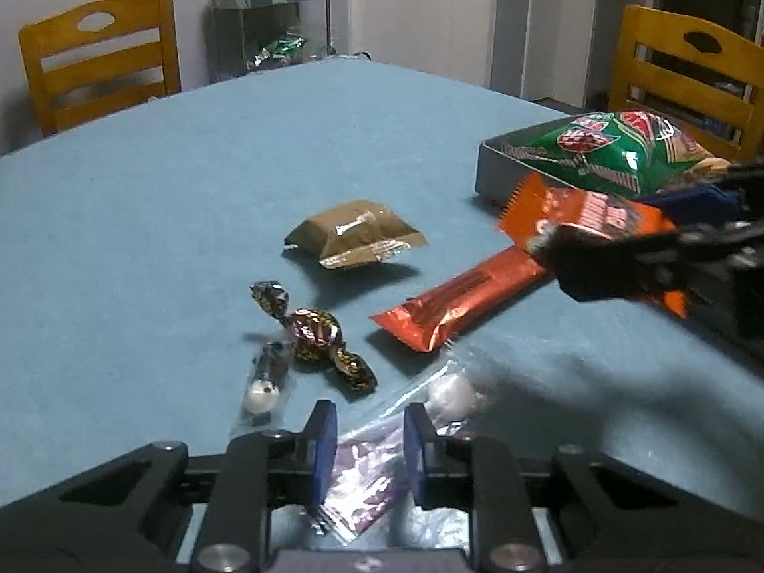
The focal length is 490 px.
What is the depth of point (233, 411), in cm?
20.1
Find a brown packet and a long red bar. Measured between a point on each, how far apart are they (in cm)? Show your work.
Brown packet: at (354, 233), depth ≈ 25.3 cm
Long red bar: at (463, 296), depth ≈ 23.4 cm
Difference across the image ≈ 6.3 cm
Depth difference = 25.3 - 23.4 = 1.9 cm
Total distance = √(difference across the image² + depth difference²) = √(6.3² + 1.9²) = 6.6 cm
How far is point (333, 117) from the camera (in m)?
0.493
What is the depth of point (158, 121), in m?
0.515
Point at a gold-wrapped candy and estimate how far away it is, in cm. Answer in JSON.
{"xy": [321, 340], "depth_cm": 21.4}
